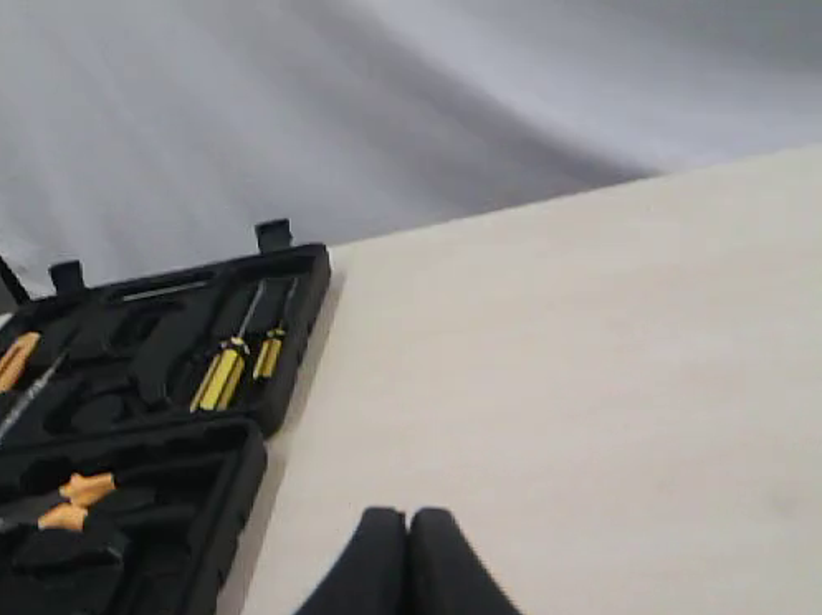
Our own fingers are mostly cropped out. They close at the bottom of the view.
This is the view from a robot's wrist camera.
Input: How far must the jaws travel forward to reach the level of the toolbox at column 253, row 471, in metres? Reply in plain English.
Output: The axial distance from the jaws to the toolbox at column 253, row 471 is 0.297 metres.
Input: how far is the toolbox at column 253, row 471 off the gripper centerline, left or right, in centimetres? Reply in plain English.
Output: The lateral offset of the toolbox at column 253, row 471 from the gripper fingertips is 7.1 centimetres to the left.
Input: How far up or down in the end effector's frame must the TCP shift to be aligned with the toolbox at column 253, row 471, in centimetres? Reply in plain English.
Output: The TCP, moving up or down in the end effector's frame to center on the toolbox at column 253, row 471, needs to go 13.6 centimetres down.
